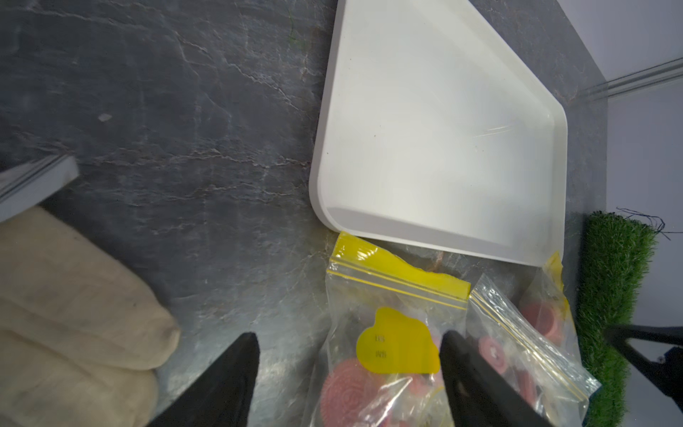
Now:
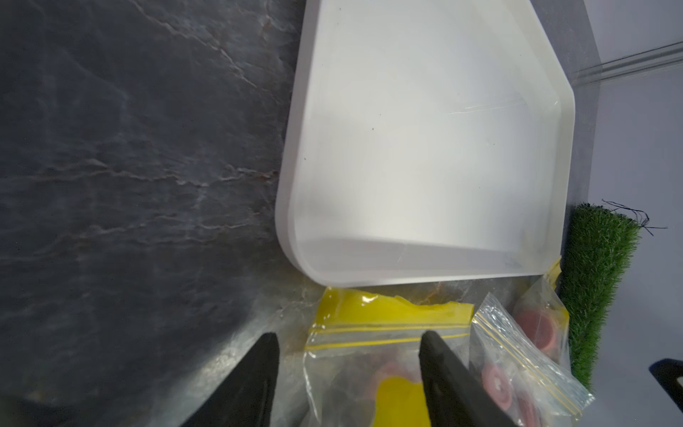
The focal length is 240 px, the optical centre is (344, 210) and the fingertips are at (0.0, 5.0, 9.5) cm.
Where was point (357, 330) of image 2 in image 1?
[364, 272]
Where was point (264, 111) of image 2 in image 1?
[302, 124]
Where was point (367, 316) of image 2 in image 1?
[372, 263]
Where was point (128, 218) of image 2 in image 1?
[228, 182]
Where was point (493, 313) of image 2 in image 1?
[489, 293]
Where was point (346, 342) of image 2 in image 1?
[356, 278]
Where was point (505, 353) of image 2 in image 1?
[503, 330]
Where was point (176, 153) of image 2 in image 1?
[253, 147]
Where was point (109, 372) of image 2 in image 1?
[213, 271]
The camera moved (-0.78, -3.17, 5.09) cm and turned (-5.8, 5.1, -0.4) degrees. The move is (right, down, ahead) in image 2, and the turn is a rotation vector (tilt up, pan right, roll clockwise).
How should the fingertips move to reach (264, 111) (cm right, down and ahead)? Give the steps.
Same point in image 1: (302, 124)
Lens distortion: small, but non-square pixels can throw off triangulation
Depth by eye ≈ 10.3 cm
Right of the camera ≈ -3.4 cm
Down from the camera ≈ -4.0 cm
From the fingertips = (right, down, depth) - fingertips = (-3.4, -4.0, 10.3) - (0.0, 5.0, 9.5) = (-3.4, -9.0, 0.8) cm
Between the fingers? no
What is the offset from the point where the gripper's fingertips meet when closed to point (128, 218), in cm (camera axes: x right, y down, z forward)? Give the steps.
Same point in image 1: (228, 182)
Lens distortion: small
Corrected for the turn = (228, 182) rotated by (5.8, -5.1, 0.4) degrees = (198, 154)
Disparity in x = 198 - 128 = 70 px
Pixels from centre = 198 - 344 = -146 px
Depth = (focal length · move right - pixels from centre · move ahead) / disparity = (240 · (-0.78) - (-146) · 5.09) / 70 = (-187.2 - (-743.14)) / 70 = 555.94 / 70 = 7.9 cm
Right of the camera = (x - centre x) · depth / focal length = (128 - 344) · 7.9 / 240 = -7.1 cm
Down from the camera = (y - centre y) · depth / focal length = (218 - 210) · 7.9 / 240 = 0.3 cm
From the fingertips = (right, down, depth) - fingertips = (-7.1, 0.3, 7.9) - (0.0, 5.0, 9.5) = (-7.1, -4.7, -1.6) cm
Between the fingers? no
